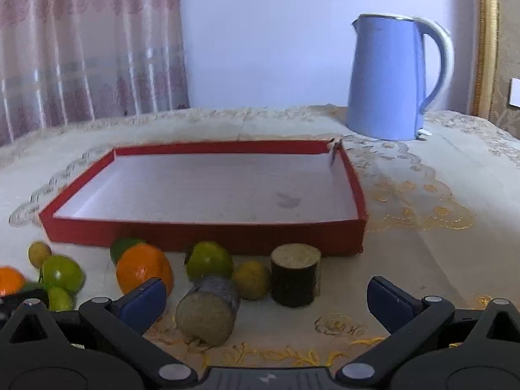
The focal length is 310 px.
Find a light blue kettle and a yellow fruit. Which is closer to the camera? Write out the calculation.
Light blue kettle: pixel (389, 101), depth ≈ 49.8 cm
Yellow fruit: pixel (250, 277), depth ≈ 20.9 cm
Comparison: 20.9 < 49.8
Closer: yellow fruit
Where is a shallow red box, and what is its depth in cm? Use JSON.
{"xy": [252, 197], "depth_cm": 34.4}
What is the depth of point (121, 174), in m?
0.41
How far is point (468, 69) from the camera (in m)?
0.83
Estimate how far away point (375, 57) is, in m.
0.48
